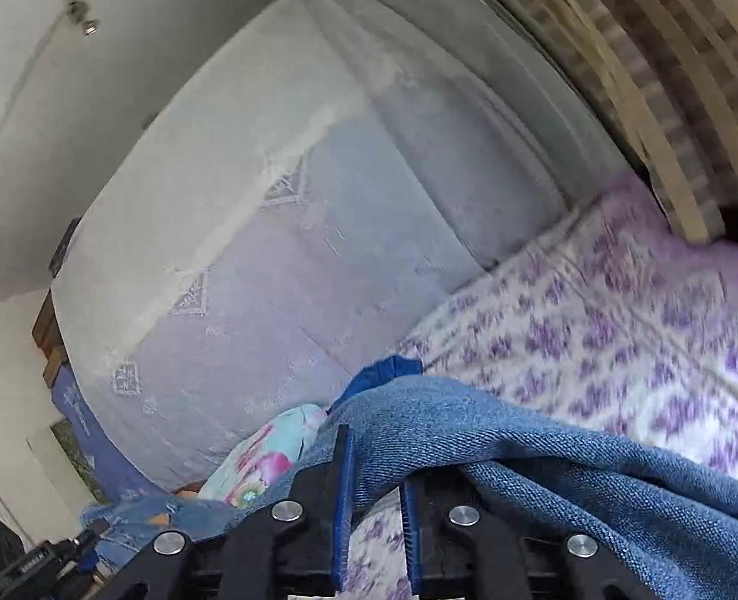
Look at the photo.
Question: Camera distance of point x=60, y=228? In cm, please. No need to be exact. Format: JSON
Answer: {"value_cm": 137}

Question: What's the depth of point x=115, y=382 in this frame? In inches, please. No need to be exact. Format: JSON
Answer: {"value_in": 46}

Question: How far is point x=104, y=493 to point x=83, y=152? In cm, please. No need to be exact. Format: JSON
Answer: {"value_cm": 167}

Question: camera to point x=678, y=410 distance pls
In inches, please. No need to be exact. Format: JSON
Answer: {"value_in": 12}

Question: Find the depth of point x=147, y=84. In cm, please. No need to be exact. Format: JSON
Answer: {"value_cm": 124}

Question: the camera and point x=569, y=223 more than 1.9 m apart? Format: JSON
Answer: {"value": false}

